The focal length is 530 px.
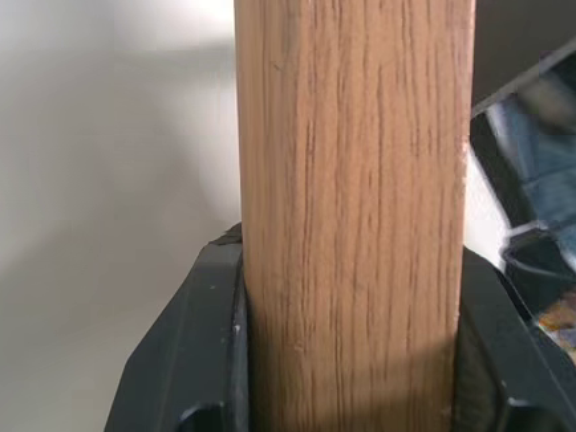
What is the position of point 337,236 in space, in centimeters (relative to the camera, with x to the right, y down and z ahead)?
(0.6, 0.2, 6.3)

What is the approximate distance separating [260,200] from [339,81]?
17 millimetres

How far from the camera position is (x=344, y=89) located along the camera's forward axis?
6.1cm

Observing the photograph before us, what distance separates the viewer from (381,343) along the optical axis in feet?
0.21

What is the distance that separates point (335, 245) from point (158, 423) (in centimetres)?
2.8

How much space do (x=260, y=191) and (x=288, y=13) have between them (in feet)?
0.07

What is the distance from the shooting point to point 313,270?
0.207 ft

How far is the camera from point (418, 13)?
0.199 ft

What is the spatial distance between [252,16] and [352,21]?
0.040ft

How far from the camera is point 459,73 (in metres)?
0.06

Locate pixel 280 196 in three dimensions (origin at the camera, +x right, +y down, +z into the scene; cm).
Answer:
(-0.1, -0.2, 6.3)

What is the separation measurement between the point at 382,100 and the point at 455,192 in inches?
0.56

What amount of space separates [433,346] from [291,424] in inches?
0.82

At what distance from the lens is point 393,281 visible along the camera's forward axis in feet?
0.21

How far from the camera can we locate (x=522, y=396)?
0.06m

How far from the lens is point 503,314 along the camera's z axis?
66mm

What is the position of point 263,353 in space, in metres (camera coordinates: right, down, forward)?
(-0.003, 0.018, 0.069)

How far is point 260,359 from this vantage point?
70 mm
